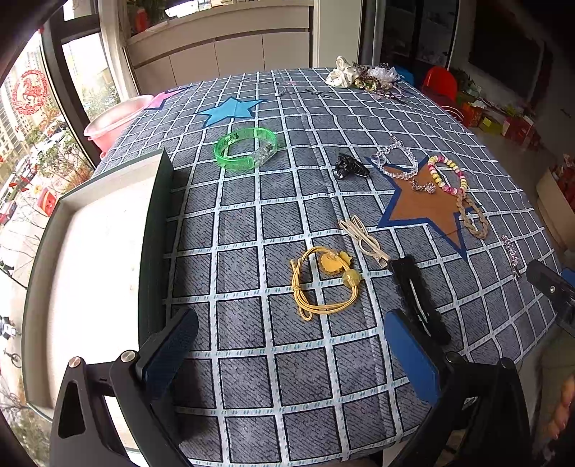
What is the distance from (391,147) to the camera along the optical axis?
9.96 inches

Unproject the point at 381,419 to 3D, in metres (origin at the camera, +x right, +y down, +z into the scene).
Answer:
(0.062, 0.118, 0.106)

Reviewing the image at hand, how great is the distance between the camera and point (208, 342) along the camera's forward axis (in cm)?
13.8

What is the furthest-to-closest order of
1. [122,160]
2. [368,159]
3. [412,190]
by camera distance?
[122,160] > [368,159] > [412,190]

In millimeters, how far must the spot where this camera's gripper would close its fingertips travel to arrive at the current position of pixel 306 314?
26

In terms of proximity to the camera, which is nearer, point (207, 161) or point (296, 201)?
point (296, 201)

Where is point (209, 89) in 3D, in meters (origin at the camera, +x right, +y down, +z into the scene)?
(-0.194, -0.377, 0.411)

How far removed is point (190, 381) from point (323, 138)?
29.2cm

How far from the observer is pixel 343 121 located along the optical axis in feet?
0.948

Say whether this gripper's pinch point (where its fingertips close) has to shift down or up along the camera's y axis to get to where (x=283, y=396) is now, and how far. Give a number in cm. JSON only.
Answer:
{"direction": "down", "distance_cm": 6.3}

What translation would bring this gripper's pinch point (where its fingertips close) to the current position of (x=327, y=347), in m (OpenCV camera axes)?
(0.025, 0.033, 0.006)

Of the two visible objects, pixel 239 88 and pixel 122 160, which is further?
pixel 239 88

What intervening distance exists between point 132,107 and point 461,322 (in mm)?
1436

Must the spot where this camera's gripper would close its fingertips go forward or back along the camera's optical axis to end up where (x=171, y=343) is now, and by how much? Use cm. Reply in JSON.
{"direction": "back", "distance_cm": 5.7}

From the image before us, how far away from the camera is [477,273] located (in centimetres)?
15.7

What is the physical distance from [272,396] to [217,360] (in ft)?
0.145

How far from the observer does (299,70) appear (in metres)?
0.468

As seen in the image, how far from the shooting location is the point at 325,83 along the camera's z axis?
39.9 cm

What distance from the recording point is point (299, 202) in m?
0.203

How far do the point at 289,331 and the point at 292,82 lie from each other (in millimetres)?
497

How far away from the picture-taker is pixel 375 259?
6.62 inches

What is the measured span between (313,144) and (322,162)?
0.038 m

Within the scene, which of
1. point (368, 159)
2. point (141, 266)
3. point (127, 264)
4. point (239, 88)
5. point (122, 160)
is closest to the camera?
point (141, 266)

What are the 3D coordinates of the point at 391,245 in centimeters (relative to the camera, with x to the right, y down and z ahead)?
(8.7, 0.0, 17.6)

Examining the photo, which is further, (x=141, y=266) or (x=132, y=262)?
(x=132, y=262)

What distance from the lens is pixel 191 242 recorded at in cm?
18.1

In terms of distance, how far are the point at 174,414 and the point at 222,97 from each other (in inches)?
19.55
